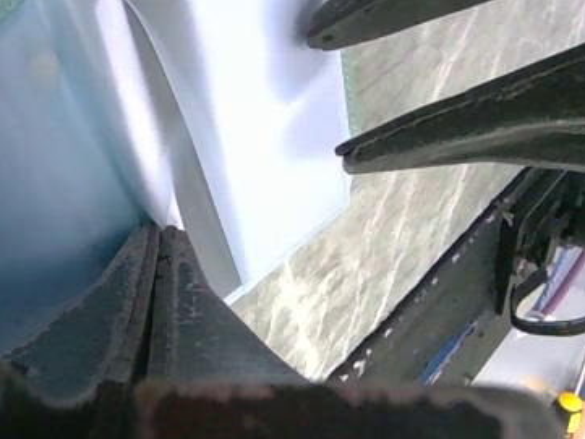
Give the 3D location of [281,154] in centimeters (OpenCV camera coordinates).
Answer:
(-0.3, -1.5, 16.5)

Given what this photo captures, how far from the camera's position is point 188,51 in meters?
0.13

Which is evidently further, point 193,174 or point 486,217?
point 486,217

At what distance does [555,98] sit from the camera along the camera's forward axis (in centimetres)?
11.2

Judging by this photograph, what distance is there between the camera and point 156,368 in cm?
7.7

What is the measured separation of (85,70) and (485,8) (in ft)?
0.62

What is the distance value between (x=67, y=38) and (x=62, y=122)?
15 mm

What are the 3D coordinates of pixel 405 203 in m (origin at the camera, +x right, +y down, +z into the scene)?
(0.041, -0.007, 0.270)

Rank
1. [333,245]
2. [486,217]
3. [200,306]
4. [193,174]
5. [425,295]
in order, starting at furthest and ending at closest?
[486,217]
[425,295]
[333,245]
[193,174]
[200,306]

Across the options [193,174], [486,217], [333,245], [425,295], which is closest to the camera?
[193,174]

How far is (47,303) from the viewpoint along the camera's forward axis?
126 millimetres

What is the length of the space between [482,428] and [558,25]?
350 mm

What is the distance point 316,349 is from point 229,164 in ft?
0.38

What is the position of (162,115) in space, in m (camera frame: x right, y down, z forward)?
(-0.025, -0.020, 0.133)

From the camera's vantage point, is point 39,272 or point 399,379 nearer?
point 39,272

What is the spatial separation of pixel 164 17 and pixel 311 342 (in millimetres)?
148

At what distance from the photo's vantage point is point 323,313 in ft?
0.81

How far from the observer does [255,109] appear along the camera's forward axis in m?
0.15

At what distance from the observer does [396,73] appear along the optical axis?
0.23 meters

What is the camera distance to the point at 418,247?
297 millimetres

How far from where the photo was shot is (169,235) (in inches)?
5.22

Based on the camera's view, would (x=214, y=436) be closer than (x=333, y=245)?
Yes

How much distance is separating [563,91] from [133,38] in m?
0.07
